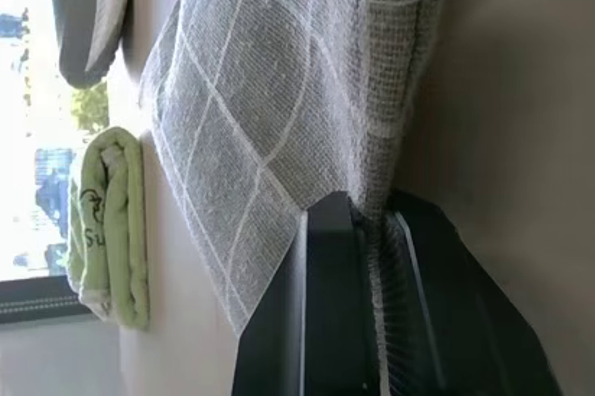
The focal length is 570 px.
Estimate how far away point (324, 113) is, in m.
0.113
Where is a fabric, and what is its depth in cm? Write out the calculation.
Location: (106, 265)
Endpoints: (102, 134), (109, 318)
Span in the image = sqrt((109 - 102)^2 + (318 - 134)^2) = 184 px
Physical span ≈ 13.3 cm
Depth = focal length * physical span / span in the image = 570 * 13.3 / 184 = 41.2 cm
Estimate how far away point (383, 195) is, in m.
0.087
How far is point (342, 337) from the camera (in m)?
0.065
